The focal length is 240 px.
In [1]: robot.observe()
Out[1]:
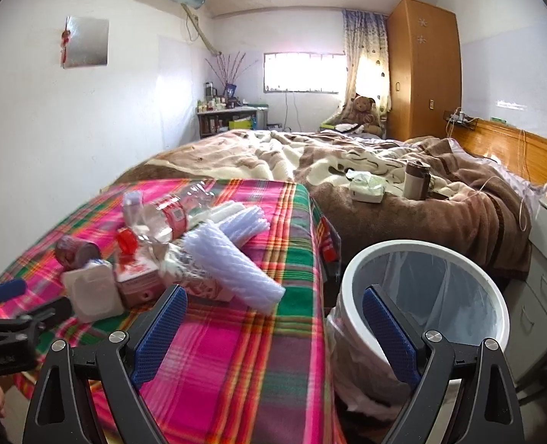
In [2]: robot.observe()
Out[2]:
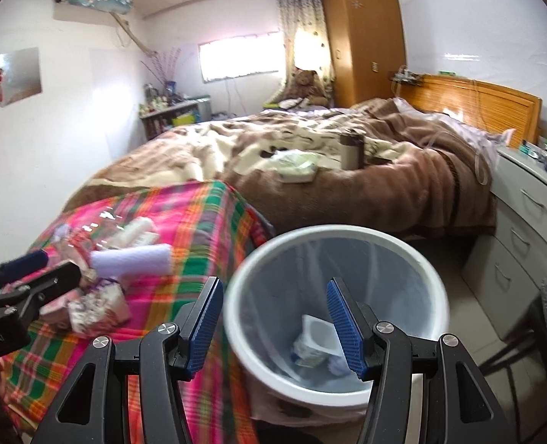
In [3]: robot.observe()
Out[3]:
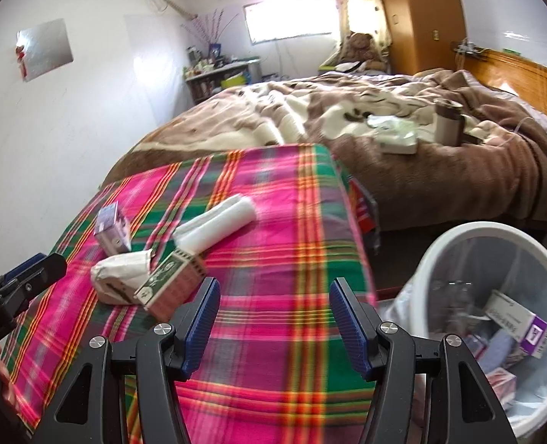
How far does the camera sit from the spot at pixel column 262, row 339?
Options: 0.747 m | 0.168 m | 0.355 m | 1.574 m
0.168 m
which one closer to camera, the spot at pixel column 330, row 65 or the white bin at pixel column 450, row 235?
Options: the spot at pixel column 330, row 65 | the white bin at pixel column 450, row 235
the white bin at pixel column 450, row 235
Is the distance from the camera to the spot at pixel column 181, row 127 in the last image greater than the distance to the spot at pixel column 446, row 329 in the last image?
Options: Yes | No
Yes
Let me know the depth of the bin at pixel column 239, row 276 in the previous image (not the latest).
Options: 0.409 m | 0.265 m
0.265 m
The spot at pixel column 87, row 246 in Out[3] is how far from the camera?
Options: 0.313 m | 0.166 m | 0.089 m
0.313 m
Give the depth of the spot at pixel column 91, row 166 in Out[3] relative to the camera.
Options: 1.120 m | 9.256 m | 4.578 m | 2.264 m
1.120 m
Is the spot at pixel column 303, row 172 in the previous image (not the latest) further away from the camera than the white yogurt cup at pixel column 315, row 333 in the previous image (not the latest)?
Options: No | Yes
Yes
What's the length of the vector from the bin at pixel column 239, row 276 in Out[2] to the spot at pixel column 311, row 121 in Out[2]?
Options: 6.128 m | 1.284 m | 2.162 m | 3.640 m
1.284 m
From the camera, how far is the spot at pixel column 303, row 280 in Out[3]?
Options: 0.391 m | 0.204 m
0.204 m
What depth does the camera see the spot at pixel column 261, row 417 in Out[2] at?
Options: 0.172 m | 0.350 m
0.172 m
